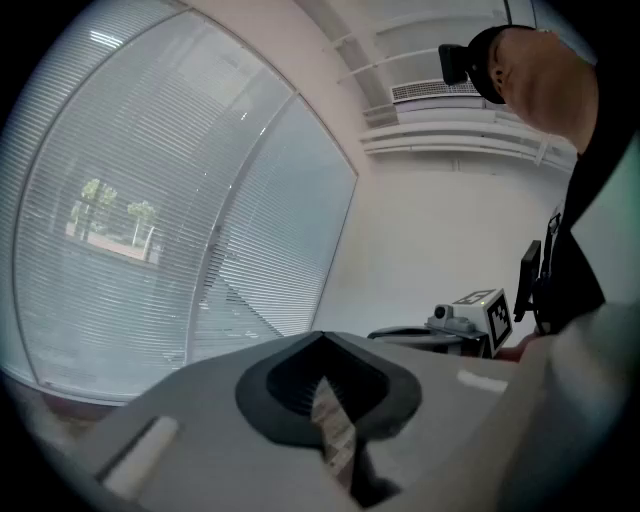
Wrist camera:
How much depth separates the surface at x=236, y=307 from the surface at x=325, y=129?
Approx. 27.1 centimetres.
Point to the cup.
Not found.
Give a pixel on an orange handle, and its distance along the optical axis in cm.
Not in view.
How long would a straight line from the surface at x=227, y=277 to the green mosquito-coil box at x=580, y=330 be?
Not found.
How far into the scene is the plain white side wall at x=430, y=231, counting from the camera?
Approx. 126.1 centimetres.
